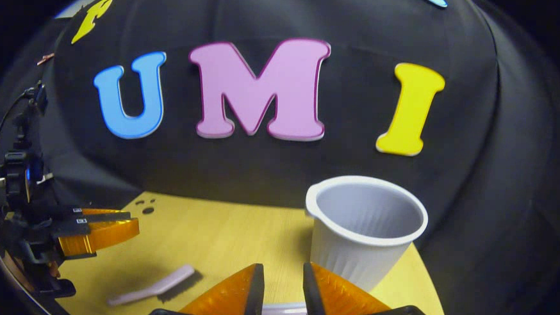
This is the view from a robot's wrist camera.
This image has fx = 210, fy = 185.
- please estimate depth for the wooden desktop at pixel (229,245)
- 20.4 inches.
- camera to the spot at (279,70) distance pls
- 18.3 inches.
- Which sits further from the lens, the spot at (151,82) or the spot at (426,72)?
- The spot at (151,82).
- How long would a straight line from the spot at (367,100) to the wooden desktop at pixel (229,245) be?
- 22.9 inches.
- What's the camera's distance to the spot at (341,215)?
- 17.9 inches.
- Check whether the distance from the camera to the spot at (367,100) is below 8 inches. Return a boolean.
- False
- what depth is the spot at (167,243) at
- 19.4 inches.
